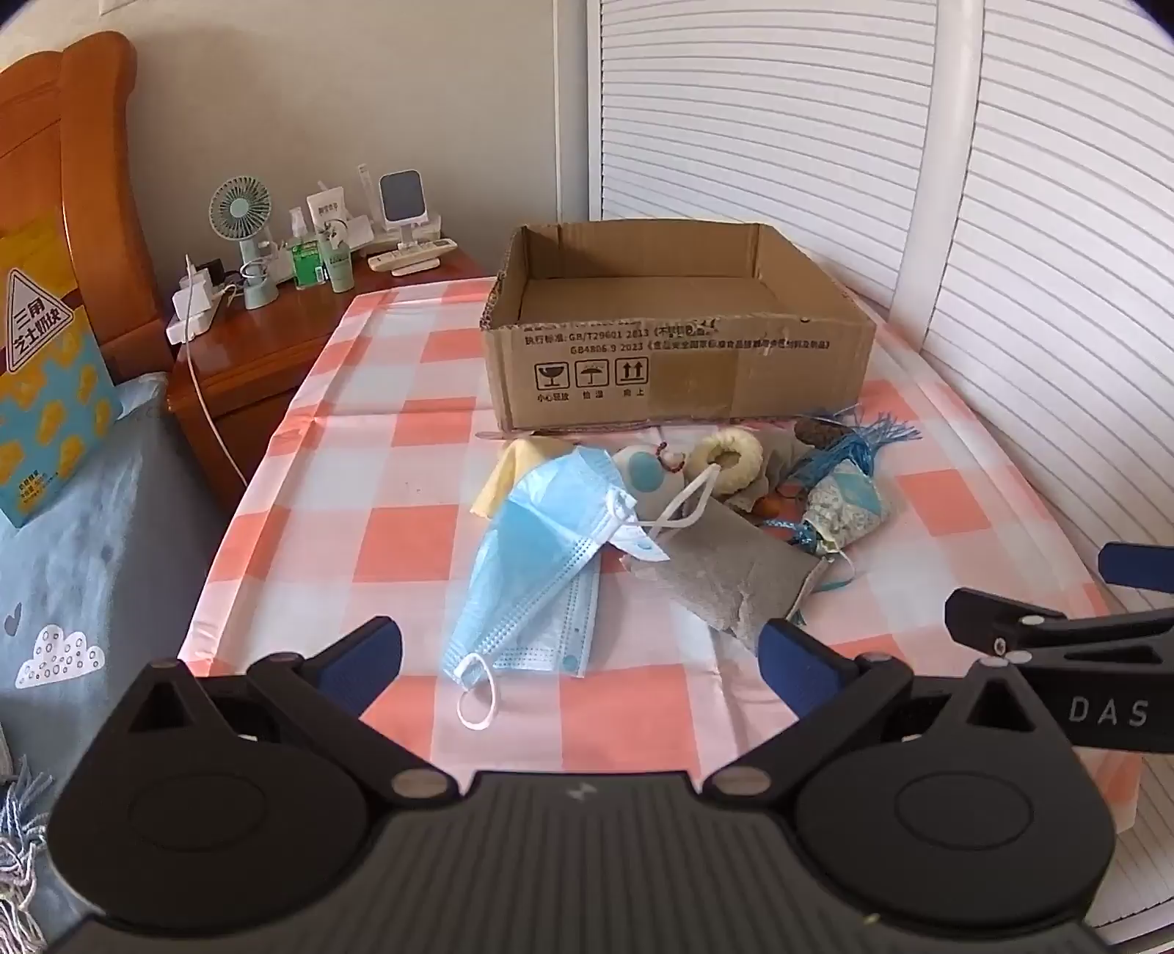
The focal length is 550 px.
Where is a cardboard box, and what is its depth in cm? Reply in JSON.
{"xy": [760, 349], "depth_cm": 32.3}
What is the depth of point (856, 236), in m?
0.542
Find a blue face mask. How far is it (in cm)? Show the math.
Pixel: (527, 614)
Endpoints: (479, 547), (592, 630)
Size in pixels = sqrt((592 - 479)^2 + (630 - 547)^2) = 140 px
Actual size: about 6.7 cm
Distance = focal length * actual size / size in pixels = 550 * 6.7 / 140 = 26.3 cm
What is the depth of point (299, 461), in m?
0.347
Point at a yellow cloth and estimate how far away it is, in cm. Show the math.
Pixel: (527, 448)
Endpoints: (472, 504), (551, 437)
Size in pixels = sqrt((551 - 472)^2 + (504 - 437)^2) = 104 px
Actual size: about 6.0 cm
Distance = focal length * actual size / size in pixels = 550 * 6.0 / 104 = 31.7 cm
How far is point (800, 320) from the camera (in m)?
0.308
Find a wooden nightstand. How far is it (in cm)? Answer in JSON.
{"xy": [250, 359], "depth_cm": 59.1}
